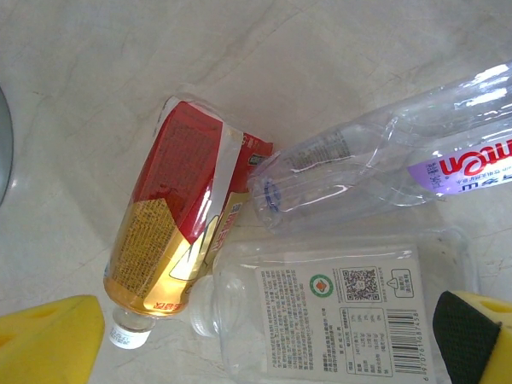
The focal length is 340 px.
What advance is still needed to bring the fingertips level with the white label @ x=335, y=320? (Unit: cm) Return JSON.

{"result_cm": 5.4}

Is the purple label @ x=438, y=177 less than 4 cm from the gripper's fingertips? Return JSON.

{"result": false}

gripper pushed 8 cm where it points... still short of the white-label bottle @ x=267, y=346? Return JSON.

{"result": false}

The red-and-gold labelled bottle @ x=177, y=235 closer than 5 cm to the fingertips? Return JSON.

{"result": false}

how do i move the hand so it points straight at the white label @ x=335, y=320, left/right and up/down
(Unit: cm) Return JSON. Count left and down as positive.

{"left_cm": -3.5, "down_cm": 6.4}

